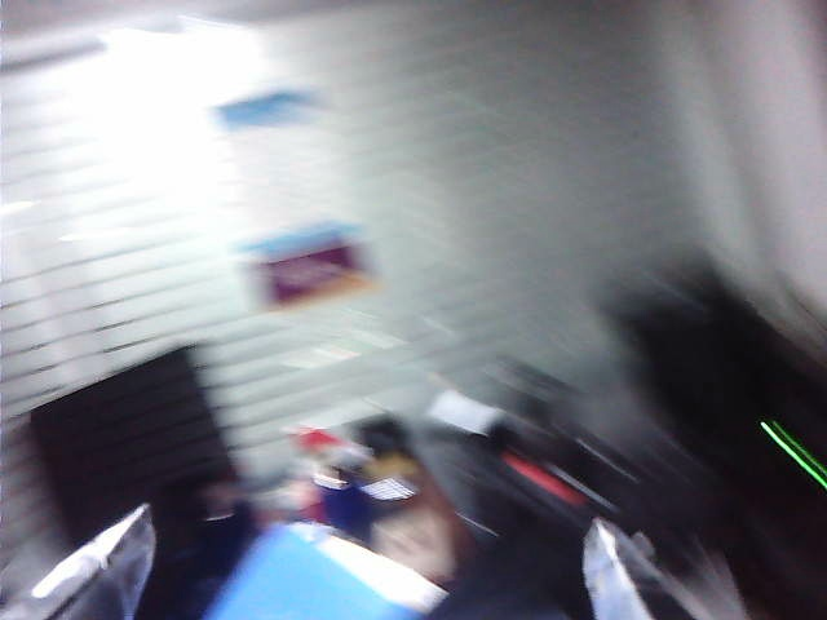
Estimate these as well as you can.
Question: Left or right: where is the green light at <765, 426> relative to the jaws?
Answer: right

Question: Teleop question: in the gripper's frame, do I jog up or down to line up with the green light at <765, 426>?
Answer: down

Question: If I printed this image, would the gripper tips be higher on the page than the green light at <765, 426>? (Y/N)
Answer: N

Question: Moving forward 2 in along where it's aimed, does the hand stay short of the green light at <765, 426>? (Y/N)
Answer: Y

